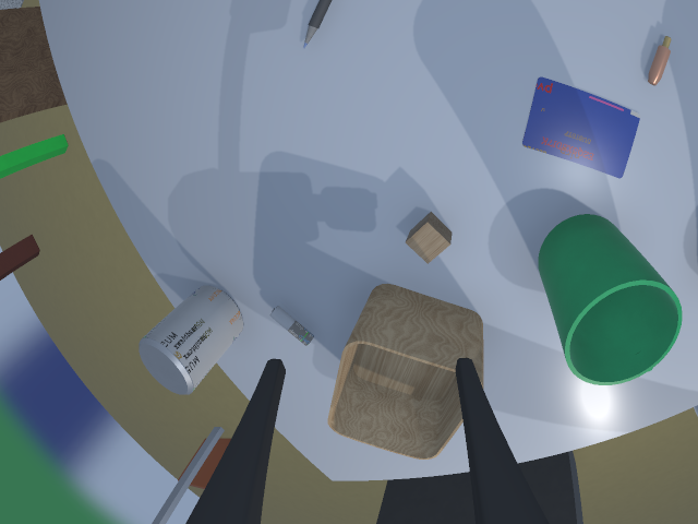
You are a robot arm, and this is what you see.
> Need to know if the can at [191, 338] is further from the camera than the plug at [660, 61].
yep
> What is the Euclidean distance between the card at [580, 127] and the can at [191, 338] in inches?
15.0 inches
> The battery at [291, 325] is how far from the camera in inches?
13.8 inches
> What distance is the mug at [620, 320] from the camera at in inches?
7.8 inches
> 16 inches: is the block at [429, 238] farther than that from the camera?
nope
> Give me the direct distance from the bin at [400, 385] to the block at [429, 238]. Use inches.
7.4 inches
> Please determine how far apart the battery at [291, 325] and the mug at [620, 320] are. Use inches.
11.9 inches
